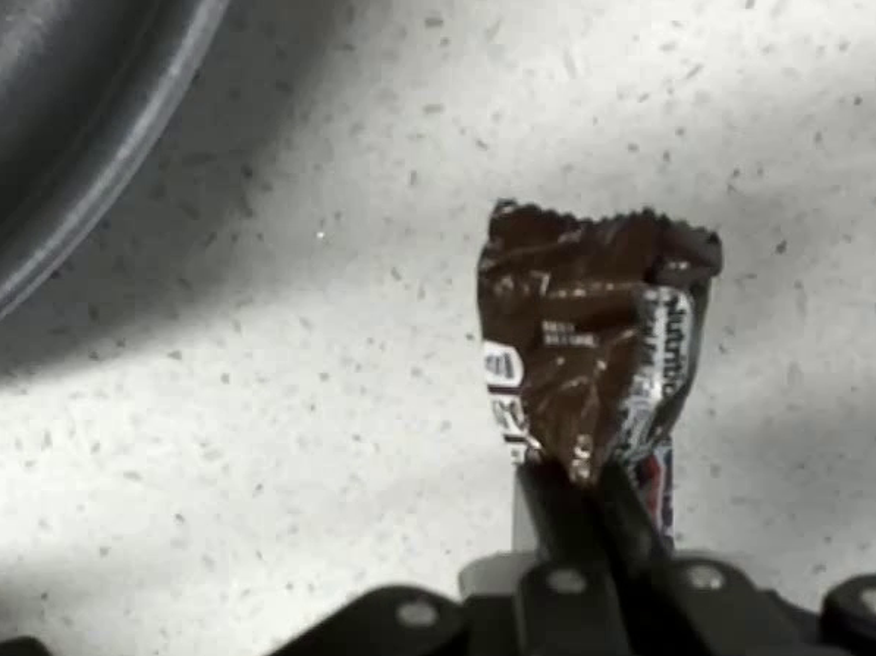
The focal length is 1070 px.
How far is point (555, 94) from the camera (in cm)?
20.2
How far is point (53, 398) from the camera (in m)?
0.236
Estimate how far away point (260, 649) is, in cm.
26.8
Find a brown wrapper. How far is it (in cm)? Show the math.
Location: (595, 282)
Opposite edges: (551, 458), (611, 217)
Span in the image = sqrt((611 - 551)**2 + (458 - 217)**2) = 248 px
Physical span ~ 3.6 cm
Depth = focal length * physical span / span in the image = 1070 * 3.6 / 248 = 15.5 cm
